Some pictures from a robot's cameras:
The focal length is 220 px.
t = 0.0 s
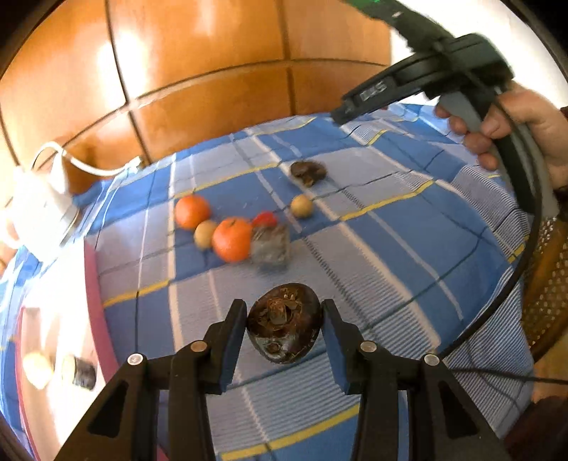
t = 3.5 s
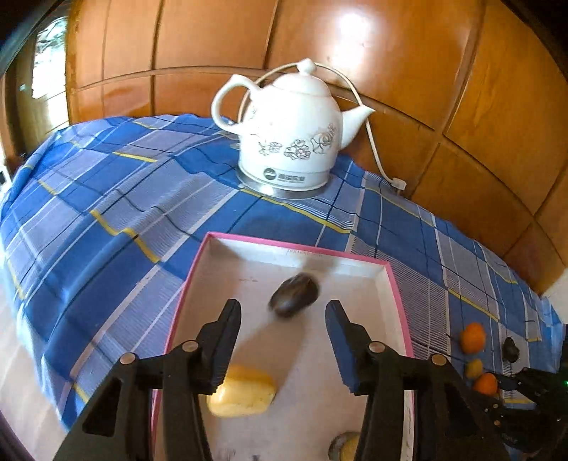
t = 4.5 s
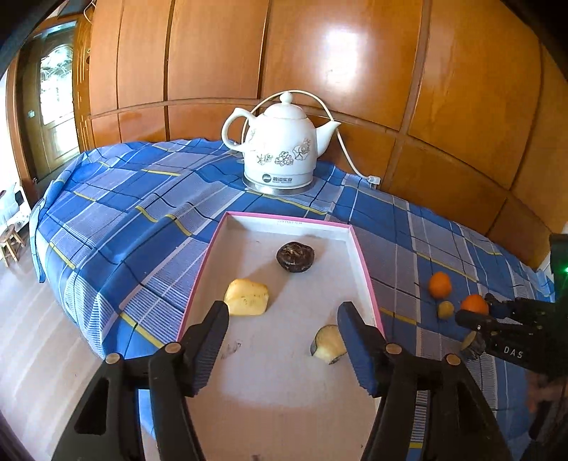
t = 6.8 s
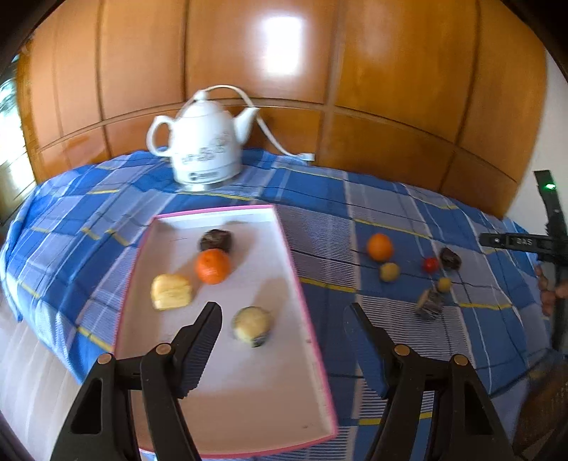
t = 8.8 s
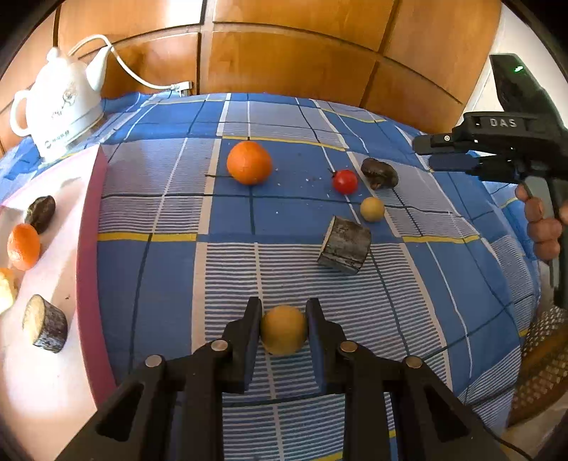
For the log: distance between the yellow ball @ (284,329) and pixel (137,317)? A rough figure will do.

roughly 9 centimetres

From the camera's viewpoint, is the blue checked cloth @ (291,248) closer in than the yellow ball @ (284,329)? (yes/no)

no

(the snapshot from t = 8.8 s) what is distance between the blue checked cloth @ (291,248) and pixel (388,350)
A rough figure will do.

roughly 10 centimetres

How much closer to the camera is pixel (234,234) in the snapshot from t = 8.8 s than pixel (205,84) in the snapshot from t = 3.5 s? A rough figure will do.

26 centimetres

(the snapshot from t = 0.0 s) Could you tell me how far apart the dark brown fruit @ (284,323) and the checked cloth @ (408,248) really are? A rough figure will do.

roughly 14 centimetres

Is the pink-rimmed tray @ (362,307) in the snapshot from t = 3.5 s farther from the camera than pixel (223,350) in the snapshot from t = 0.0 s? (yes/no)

yes

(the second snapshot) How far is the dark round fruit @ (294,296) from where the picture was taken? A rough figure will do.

roughly 18 centimetres

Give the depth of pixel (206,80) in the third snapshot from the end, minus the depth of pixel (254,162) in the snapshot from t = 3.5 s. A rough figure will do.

21 centimetres

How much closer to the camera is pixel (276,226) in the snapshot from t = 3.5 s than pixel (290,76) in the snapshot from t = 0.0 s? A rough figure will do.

16 centimetres

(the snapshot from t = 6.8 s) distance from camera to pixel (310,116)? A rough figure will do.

roughly 46 centimetres

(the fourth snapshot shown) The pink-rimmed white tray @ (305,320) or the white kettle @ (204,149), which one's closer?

the pink-rimmed white tray

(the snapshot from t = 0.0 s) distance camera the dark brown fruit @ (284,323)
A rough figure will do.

roughly 10 centimetres

